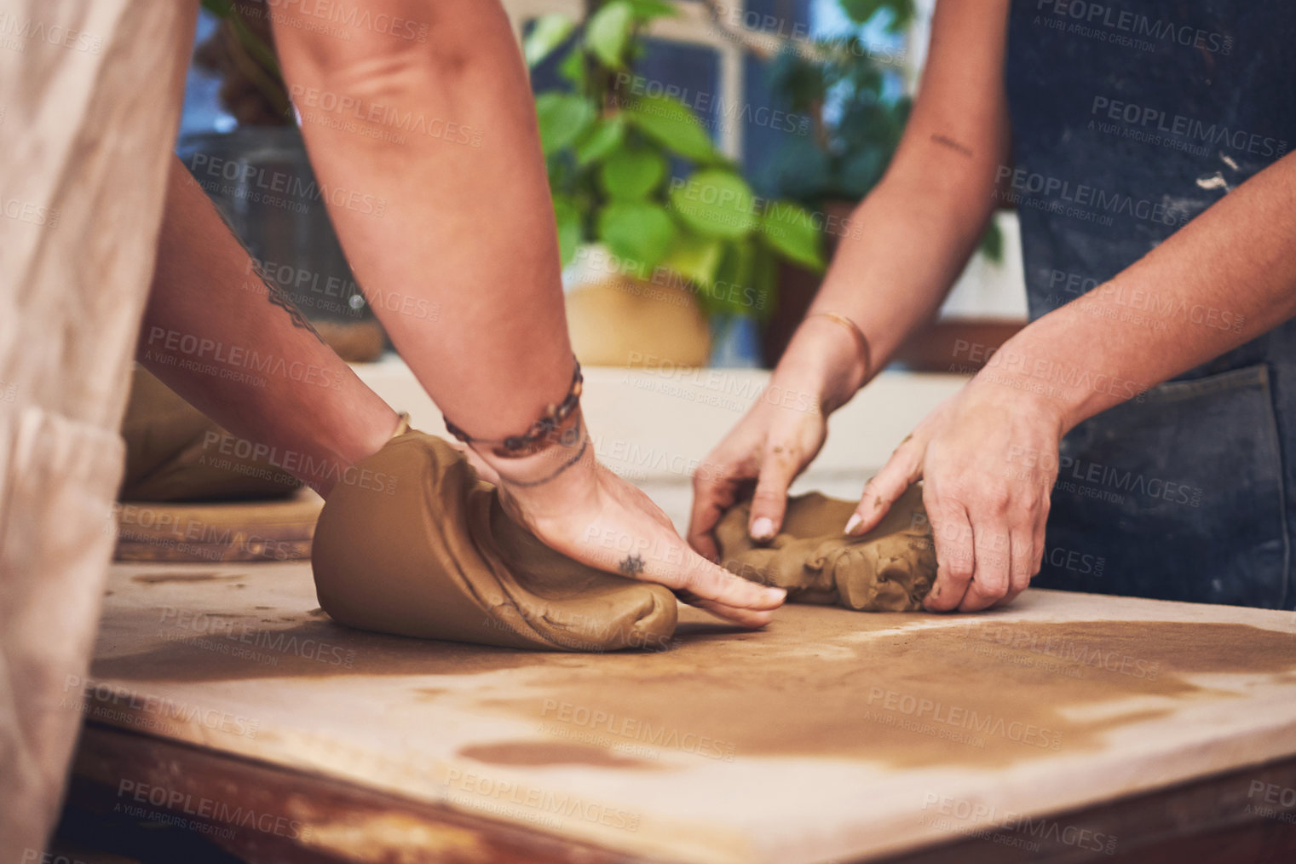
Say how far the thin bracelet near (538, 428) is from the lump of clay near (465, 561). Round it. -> 8 cm.
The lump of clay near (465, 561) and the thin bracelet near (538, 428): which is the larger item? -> The lump of clay.
